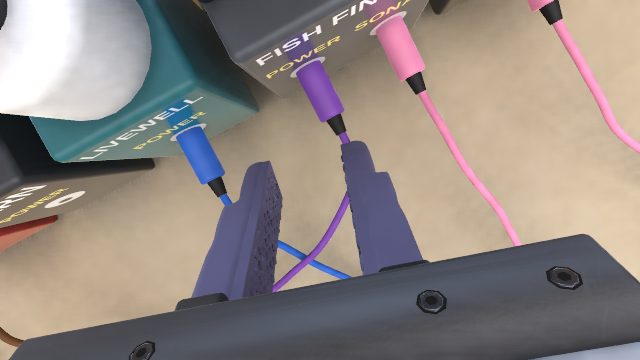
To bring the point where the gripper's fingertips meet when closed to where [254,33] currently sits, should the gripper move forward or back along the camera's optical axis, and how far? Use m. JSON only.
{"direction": "back", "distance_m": 0.019}

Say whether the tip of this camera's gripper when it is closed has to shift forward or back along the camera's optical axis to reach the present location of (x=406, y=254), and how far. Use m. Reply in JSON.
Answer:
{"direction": "back", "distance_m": 0.068}

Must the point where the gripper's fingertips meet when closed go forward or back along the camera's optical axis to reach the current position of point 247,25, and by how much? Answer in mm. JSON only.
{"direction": "back", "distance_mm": 19}

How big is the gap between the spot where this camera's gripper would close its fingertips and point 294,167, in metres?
0.097

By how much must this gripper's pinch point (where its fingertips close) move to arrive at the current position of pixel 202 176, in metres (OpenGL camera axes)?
(-0.060, -0.002, -0.042)

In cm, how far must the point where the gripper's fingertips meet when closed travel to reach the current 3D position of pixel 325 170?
9.5

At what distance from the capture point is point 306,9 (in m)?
0.132

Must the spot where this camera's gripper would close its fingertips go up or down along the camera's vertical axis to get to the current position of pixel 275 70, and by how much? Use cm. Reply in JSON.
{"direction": "up", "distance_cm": 4.9}

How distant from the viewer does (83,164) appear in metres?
0.184

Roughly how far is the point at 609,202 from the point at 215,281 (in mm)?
265

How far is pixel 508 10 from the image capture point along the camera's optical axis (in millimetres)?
230

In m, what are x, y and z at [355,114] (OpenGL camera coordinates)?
(0.024, 0.045, -0.242)

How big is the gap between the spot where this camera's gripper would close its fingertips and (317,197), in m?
0.098

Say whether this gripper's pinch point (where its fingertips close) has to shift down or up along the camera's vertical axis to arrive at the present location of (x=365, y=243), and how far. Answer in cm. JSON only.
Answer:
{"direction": "down", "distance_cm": 2.0}

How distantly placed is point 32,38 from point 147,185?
6.68 inches

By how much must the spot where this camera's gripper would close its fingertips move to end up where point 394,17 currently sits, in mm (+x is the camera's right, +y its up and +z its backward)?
(42, 79, -28)

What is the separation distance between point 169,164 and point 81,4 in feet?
0.535

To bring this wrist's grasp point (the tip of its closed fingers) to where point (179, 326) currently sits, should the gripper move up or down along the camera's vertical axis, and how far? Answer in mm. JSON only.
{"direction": "down", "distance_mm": 30}

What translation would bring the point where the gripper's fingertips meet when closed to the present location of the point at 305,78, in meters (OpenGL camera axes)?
(-0.004, 0.050, -0.034)

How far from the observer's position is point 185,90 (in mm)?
139
